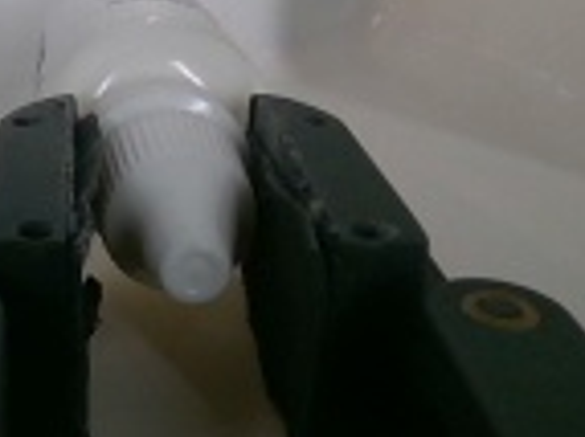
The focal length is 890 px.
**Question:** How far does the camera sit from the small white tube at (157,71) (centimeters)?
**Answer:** I'd estimate 11.6 cm.

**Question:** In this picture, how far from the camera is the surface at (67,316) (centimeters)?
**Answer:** Approximately 7.9 cm.

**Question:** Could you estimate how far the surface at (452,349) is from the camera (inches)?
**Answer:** Close to 3.0 in.

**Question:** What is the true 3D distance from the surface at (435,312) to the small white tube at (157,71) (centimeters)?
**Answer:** Just about 5.4 cm.

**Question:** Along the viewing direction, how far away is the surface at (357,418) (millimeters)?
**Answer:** Depth: 87 mm.

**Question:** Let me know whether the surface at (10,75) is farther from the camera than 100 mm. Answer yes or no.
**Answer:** Yes

